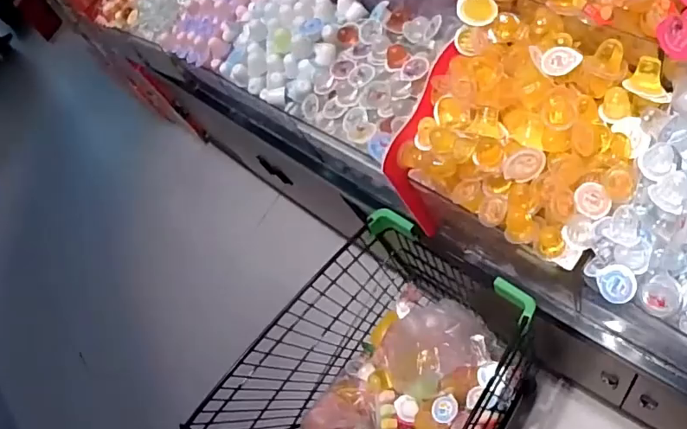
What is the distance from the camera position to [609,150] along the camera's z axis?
597 millimetres

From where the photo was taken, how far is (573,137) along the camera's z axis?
63.9cm

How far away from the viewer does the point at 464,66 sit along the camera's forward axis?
716 millimetres

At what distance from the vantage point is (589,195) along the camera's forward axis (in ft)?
2.012

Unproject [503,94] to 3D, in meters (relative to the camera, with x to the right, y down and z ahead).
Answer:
(0.209, -0.166, 0.693)

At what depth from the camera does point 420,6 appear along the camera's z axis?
2.982 feet

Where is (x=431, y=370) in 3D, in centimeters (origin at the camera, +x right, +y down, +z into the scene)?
(15.5, 28.4, 93.9)

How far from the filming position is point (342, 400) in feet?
3.575

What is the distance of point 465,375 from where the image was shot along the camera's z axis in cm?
101.9

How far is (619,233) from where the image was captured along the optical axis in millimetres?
580

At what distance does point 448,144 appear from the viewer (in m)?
0.714

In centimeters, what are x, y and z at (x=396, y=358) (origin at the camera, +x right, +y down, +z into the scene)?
(10.4, 29.5, 107.2)
